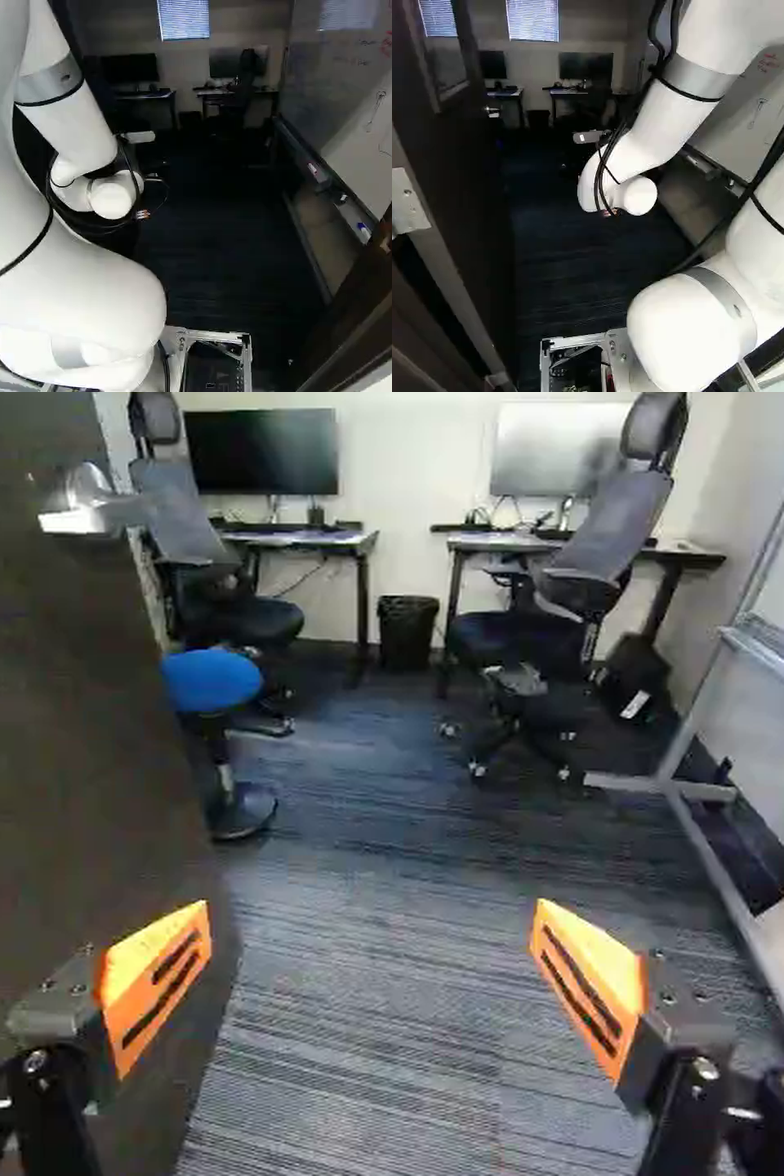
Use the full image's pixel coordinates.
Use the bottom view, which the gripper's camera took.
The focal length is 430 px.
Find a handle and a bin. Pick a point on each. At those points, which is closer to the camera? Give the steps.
Handle: pixel (86, 510), depth ≈ 43.6 cm
Bin: pixel (404, 633), depth ≈ 260.0 cm
Comparison: 43.6 < 260.0
Closer to the camera: handle
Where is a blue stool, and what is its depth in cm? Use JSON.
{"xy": [213, 682], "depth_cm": 116.5}
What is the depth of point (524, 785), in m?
1.76
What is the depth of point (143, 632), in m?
0.65
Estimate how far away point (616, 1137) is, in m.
0.83
